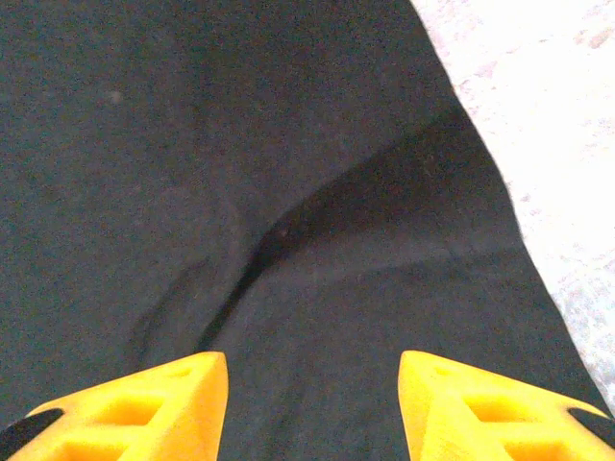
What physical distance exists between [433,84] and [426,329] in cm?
9.9

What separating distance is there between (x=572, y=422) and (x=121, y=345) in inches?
6.91

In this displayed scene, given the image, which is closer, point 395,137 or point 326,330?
point 395,137

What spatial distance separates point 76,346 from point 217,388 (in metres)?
0.130

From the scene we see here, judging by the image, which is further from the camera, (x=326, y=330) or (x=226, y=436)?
(x=226, y=436)

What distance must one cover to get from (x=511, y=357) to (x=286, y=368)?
9.9 cm

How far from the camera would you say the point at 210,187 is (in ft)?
0.488

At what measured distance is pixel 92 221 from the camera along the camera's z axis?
157 mm

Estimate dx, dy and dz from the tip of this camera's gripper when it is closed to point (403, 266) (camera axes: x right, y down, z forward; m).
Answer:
(0.037, -0.019, 0.060)

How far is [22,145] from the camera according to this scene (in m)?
0.149

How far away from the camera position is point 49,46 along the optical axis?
13.7 centimetres

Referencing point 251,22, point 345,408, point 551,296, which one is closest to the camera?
point 251,22

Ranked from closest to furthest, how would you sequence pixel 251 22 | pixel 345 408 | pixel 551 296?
pixel 251 22, pixel 551 296, pixel 345 408

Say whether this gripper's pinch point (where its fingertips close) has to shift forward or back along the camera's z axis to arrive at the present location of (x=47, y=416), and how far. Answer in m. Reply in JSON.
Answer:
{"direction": "back", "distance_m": 0.032}

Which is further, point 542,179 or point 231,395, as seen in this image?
point 231,395

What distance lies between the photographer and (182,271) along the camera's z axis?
16.1cm

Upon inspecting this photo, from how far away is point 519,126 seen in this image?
134 millimetres

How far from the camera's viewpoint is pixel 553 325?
0.514 ft

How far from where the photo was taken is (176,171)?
14.8 cm

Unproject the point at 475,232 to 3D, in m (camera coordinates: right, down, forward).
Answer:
(0.064, 0.002, 0.147)

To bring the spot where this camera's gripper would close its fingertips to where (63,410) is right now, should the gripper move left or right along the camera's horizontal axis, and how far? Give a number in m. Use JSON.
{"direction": "left", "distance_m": 0.042}

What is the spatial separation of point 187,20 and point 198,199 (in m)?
0.065

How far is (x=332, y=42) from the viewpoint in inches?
5.13

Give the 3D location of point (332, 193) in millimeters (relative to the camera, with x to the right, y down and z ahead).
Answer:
(8, -13, 146)

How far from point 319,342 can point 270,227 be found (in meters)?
0.057

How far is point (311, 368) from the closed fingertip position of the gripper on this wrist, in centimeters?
8.3

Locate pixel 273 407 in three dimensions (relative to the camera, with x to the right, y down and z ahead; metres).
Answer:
(-0.018, 0.087, 0.179)
